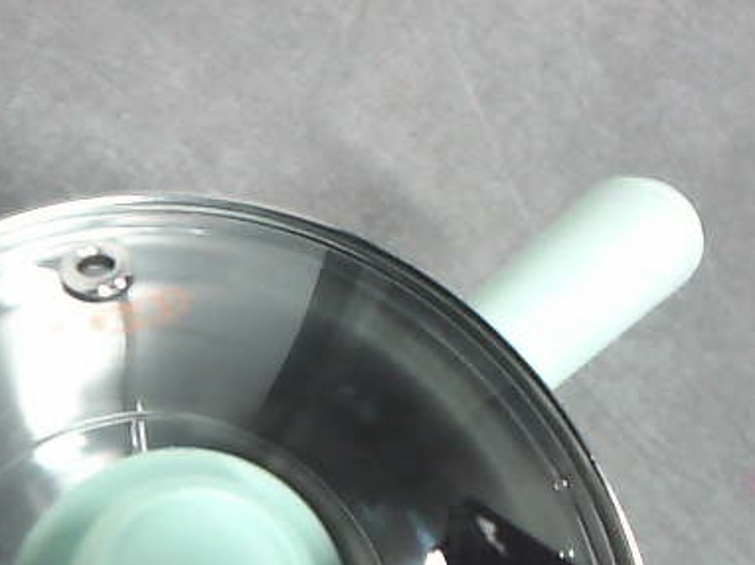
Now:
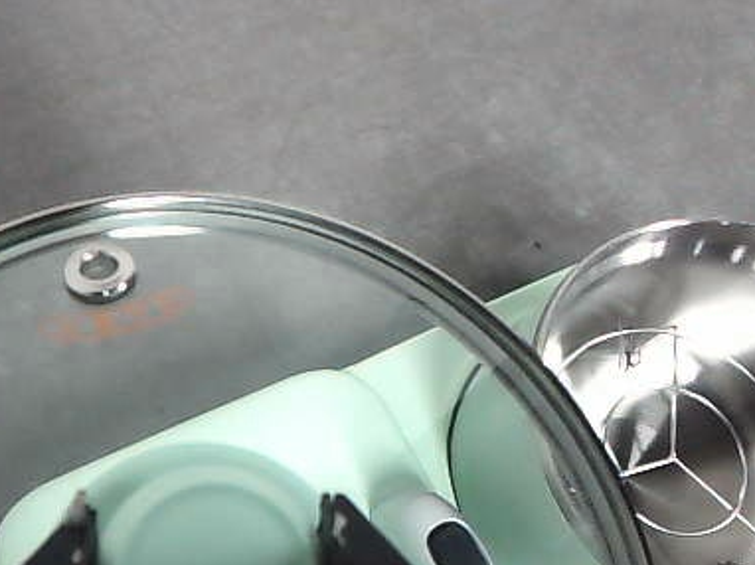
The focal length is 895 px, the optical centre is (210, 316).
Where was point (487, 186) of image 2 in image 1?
out of view
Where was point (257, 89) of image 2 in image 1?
out of view
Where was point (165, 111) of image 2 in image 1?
out of view
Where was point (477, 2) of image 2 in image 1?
out of view
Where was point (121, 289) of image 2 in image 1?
moved
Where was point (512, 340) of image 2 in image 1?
moved
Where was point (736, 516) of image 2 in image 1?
out of view
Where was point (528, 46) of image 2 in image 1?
out of view
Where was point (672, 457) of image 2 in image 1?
out of view
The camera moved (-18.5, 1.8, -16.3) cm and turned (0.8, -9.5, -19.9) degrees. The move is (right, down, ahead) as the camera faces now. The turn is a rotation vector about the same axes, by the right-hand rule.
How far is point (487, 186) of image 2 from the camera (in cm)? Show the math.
In image 1: out of view, so can't triangulate
Depth by eye ≈ 49.9 cm
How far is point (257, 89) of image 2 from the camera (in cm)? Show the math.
In image 1: out of view, so can't triangulate
Depth by eye ≈ 51.2 cm
